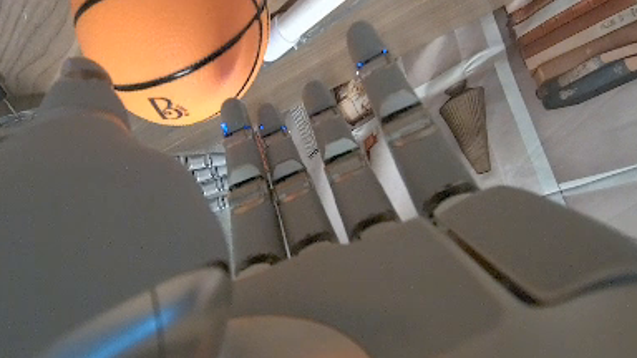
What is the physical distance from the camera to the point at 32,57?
305 millimetres

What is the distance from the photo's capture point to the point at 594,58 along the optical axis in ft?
1.60

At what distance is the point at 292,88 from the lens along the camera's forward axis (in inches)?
26.55

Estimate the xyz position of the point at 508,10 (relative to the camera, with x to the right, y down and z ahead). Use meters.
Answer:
(0.261, -0.220, 0.551)

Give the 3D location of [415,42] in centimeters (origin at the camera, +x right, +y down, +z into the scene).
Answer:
(14.8, -20.1, 60.0)

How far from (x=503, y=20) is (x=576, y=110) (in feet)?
0.48

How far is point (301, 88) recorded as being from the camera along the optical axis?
0.69m

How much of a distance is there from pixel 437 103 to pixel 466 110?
0.161 ft

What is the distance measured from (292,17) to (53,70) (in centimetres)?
25.2

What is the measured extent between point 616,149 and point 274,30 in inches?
16.76

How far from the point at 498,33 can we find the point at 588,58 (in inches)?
4.39

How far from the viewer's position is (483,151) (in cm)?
59.8

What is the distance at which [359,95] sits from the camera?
2.401ft

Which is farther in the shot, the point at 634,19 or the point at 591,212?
the point at 591,212

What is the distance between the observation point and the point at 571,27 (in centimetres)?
49.9

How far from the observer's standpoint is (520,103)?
55.4 cm

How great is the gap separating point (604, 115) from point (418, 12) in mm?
246

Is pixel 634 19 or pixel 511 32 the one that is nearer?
pixel 634 19

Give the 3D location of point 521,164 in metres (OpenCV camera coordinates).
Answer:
(0.277, -0.021, 0.565)

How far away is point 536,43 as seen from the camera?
1.730 feet
